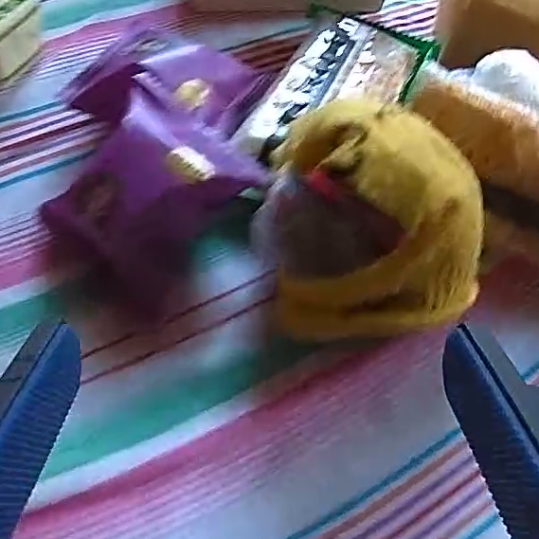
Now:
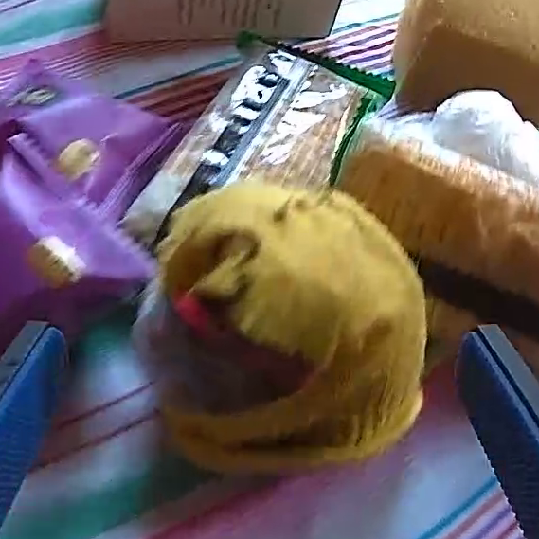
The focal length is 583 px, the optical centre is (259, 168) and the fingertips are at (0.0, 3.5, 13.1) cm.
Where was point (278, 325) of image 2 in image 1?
[383, 192]
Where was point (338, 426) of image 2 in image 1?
[419, 293]
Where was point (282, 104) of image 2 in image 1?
[351, 59]
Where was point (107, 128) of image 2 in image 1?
[212, 73]
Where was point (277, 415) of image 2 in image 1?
[376, 277]
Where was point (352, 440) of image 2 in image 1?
[429, 305]
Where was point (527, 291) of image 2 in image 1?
out of view
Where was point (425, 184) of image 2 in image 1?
[473, 117]
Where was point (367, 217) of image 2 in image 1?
[434, 131]
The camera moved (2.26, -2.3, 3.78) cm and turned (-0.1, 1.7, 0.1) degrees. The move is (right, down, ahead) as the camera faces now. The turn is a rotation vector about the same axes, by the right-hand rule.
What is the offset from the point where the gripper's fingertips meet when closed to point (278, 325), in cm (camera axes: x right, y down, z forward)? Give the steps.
In image 1: (383, 192)
Lens distortion: small
Corrected for the turn = (383, 192) rotated by (0.1, -1.7, -0.1) degrees = (365, 191)
Shift in y = 191 - 325 = -134 px
Pixels from centre = 191 - 168 = 23 px
Depth = (focal length * move down - pixels from centre * move ahead) / shift = (583 * (-2.3) - 23 * 3.78) / (-134) = (-1340.9 - 86.94) / (-134) = -1427.84 / (-134) = 10.7 cm
Right of the camera = (x - centre x) * depth / focal length = (278 - 259) * 10.7 / 583 = 0.3 cm
Down from the camera = (y - centre y) * depth / focal length = (325 - 168) * 10.7 / 583 = 2.9 cm
Offset = (right, down, depth) - fingertips = (0.3, 2.9, 10.7) - (0.0, 3.5, 13.1) = (0.3, -0.6, -2.4) cm
Would the fingertips close on that exact spot? maybe
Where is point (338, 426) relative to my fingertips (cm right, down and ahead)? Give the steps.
In image 1: (419, 293)
Lens distortion: too large to triangulate
Depth by eye: about 12.0 cm
Right of the camera: about 1.8 cm
Down from the camera: about 5.8 cm
Offset = (right, down, depth) - fingertips = (1.8, 5.8, 12.0) - (0.0, 3.5, 13.1) = (1.8, 2.3, -1.1) cm
Would the fingertips close on that exact spot? no
